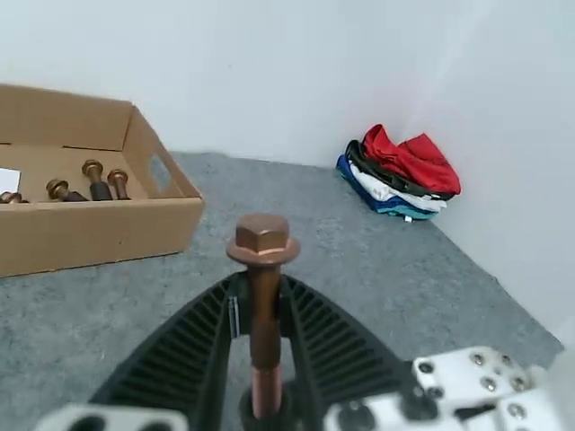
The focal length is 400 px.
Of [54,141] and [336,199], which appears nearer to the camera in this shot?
[54,141]

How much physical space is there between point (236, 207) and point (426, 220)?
1.352ft

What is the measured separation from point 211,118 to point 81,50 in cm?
17.9

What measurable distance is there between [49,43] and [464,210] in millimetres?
655

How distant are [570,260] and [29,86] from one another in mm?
727

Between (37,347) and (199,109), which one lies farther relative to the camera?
(199,109)

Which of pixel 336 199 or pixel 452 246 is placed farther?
pixel 452 246

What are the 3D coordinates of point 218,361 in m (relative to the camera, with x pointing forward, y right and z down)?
(0.093, -0.015, 0.033)

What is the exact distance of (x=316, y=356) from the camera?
3.56 inches

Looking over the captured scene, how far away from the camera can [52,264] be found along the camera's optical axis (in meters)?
0.320

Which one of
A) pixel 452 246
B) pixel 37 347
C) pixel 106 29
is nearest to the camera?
pixel 37 347

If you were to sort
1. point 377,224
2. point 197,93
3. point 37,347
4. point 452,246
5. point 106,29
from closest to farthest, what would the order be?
point 37,347, point 106,29, point 197,93, point 377,224, point 452,246

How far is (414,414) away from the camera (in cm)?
7.3

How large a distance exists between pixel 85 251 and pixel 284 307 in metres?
0.274

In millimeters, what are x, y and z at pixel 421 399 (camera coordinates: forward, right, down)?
(76, 25, 34)

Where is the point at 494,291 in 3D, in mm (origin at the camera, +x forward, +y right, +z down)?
(650, 333, 121)

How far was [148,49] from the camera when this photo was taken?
46.5 centimetres

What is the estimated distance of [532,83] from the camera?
62.4cm

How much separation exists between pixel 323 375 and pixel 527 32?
72.3cm

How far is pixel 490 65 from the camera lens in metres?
0.671

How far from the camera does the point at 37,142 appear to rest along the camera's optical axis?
16.96 inches

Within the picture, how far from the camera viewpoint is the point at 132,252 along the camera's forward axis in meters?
0.364

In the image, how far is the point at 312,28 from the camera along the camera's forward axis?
0.552 metres
